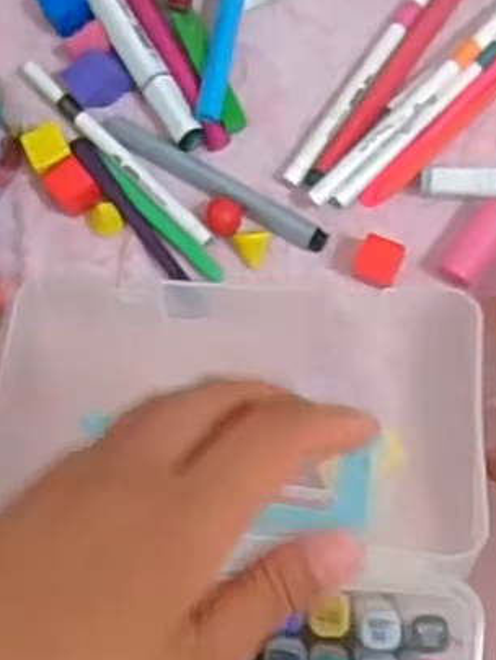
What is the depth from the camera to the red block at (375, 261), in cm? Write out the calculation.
Edges: (387, 237), (368, 285)
Actual span across the line of sight ~ 2.5 cm
Apparent span = sqrt((387 - 368)**2 + (285 - 237)**2) = 52 px
Focal length ~ 1040 px
Distance from the camera = focal length * actual span / apparent span = 1040 * 2.5 / 52 = 50.0 cm
